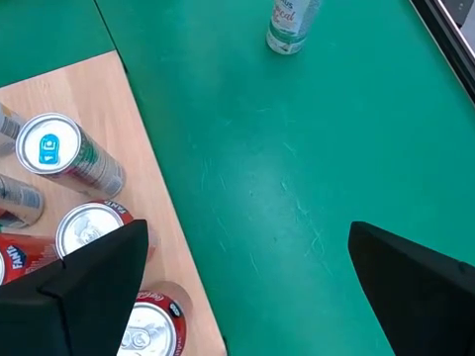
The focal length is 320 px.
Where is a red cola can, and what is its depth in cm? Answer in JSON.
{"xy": [99, 217], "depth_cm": 25.7}
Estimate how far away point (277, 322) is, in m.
0.391
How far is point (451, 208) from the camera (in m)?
0.427
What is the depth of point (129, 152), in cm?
39.7
